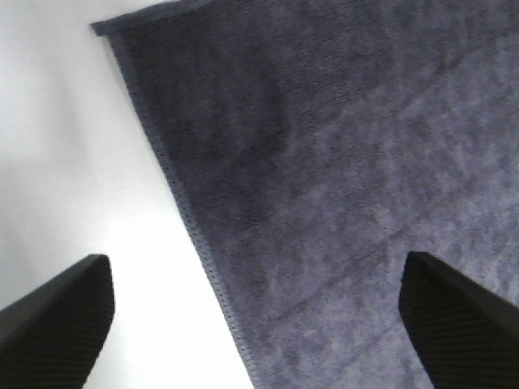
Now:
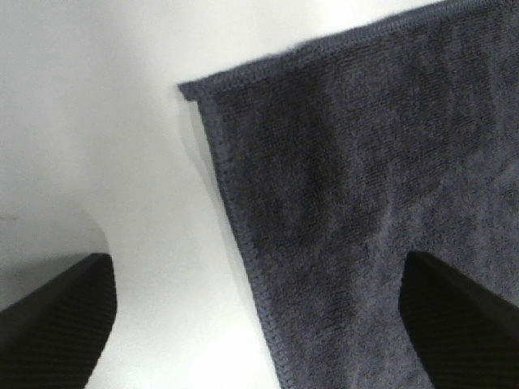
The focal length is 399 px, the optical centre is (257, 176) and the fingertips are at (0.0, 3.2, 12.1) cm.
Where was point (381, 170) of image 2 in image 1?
[281, 98]
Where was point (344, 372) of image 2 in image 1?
[262, 268]
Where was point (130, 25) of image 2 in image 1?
out of view
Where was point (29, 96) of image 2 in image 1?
out of view
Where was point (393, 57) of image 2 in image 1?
[282, 2]
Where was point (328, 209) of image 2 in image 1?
[234, 130]
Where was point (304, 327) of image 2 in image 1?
[222, 228]
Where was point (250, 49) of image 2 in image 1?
out of view
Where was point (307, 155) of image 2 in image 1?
[211, 83]
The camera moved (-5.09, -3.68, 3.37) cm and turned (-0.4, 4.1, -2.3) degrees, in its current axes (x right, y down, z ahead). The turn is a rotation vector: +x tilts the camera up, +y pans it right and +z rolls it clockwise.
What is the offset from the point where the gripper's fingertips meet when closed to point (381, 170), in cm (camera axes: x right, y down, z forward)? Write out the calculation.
In image 1: (281, 98)
Lens distortion: small
Without the rotation = (281, 98) rotated by (0.4, -4.1, 2.3) degrees = (256, 96)
Disparity in x = 256 - 381 = -125 px
Pixels from centre = 256 - 257 = -1 px
Depth = (focal length · move right - pixels from centre · move ahead) / disparity = (399 · (-5.09) - (-1) · 3.37) / (-125) = (-2030.91 - (-3.37)) / (-125) = -2027.54 / (-125) = 16.2 cm
Right of the camera = (x - centre x) · depth / focal length = (381 - 257) · 16.2 / 399 = 5.0 cm
Down from the camera = (y - centre y) · depth / focal length = (170 - 176) · 16.2 / 399 = -0.2 cm
From the fingertips = (right, down, depth) - fingertips = (5.0, -0.2, 16.2) - (0.0, 3.2, 12.1) = (5.0, -3.4, 4.1) cm
Between the fingers? no
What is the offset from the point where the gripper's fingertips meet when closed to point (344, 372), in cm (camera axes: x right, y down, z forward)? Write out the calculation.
In image 1: (262, 268)
Lens distortion: small
Without the rotation = (262, 268) rotated by (0.4, -4.1, 2.3) degrees = (230, 265)
Disparity in x = 230 - 344 = -114 px
Pixels from centre = 230 - 257 = -27 px
Depth = (focal length · move right - pixels from centre · move ahead) / disparity = (399 · (-5.09) - (-27) · 3.37) / (-114) = (-2030.91 - (-90.99)) / (-114) = -1939.92 / (-114) = 17.0 cm
Right of the camera ≈ 3.6 cm
Down from the camera ≈ 8.2 cm
From the fingertips = (right, down, depth) - fingertips = (3.6, 8.2, 17.0) - (0.0, 3.2, 12.1) = (3.6, 5.0, 4.9) cm
Between the fingers? no
